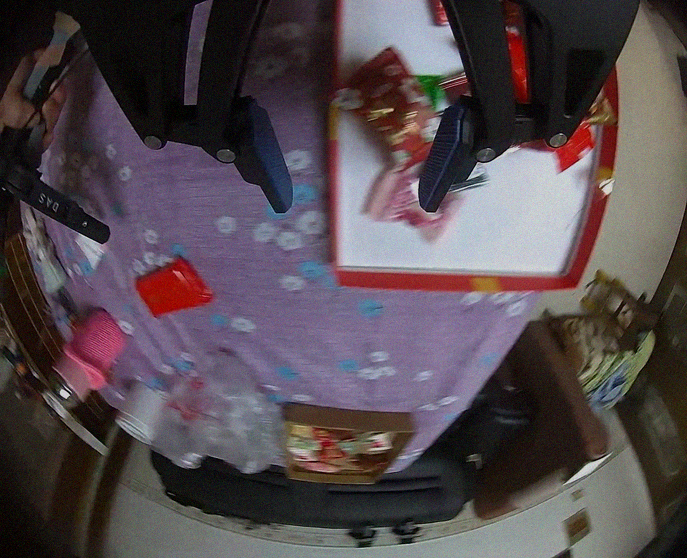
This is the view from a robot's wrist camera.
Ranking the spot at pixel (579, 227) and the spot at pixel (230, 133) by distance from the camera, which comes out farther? The spot at pixel (579, 227).
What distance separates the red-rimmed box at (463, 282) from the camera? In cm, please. 22.2 cm.
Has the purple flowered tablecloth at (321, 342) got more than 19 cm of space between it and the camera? Yes.
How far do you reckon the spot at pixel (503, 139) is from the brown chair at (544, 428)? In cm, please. 136.5 cm.
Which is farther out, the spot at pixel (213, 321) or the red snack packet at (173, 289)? The spot at pixel (213, 321).
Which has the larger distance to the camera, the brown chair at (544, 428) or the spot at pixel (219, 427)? The brown chair at (544, 428).
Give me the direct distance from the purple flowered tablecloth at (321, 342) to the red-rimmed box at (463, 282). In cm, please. 16.9 cm.
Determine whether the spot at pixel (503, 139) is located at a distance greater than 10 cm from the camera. No.
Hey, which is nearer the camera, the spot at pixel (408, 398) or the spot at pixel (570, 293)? The spot at pixel (408, 398).
